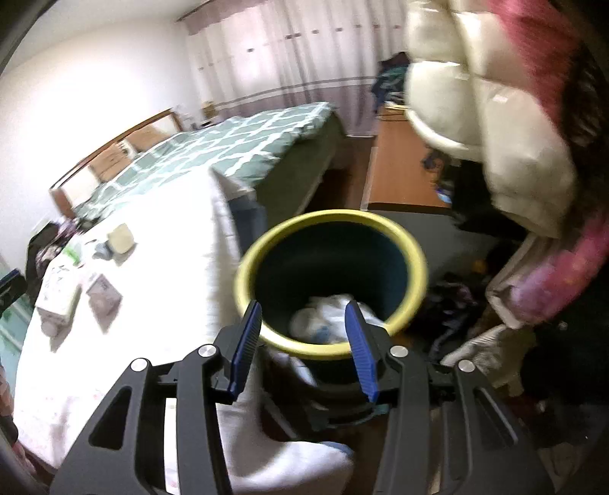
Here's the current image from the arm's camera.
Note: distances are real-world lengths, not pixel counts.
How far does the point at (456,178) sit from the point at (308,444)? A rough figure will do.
around 0.42 m
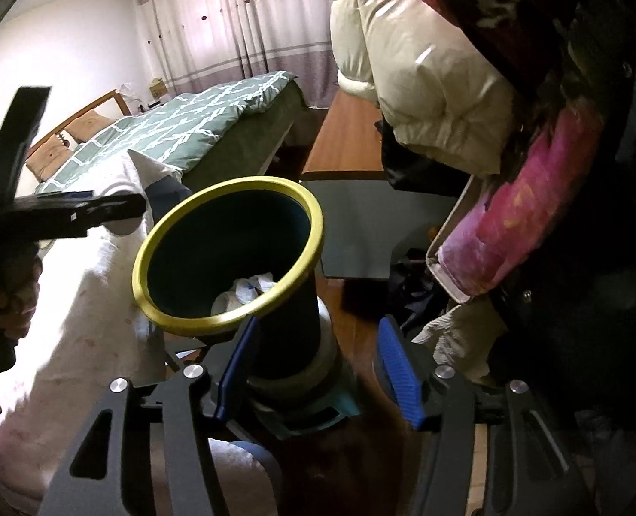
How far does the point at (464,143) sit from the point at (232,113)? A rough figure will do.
around 1.17 m
